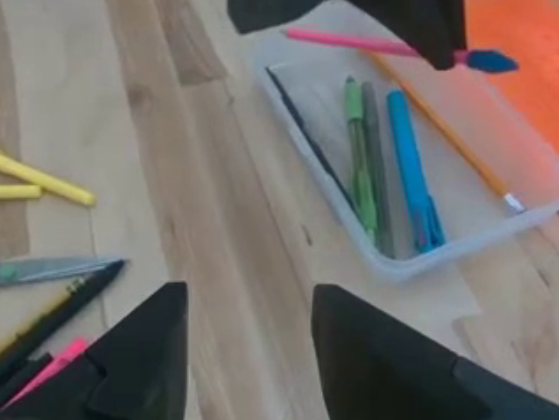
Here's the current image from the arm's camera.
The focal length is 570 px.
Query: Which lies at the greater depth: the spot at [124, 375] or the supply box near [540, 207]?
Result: supply box near [540, 207]
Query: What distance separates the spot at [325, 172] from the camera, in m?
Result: 0.404
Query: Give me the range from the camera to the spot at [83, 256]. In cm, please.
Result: 36.5
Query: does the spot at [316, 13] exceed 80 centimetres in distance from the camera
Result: No.
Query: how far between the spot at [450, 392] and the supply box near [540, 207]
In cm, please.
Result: 31.9
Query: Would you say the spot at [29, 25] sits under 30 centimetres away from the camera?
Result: No.
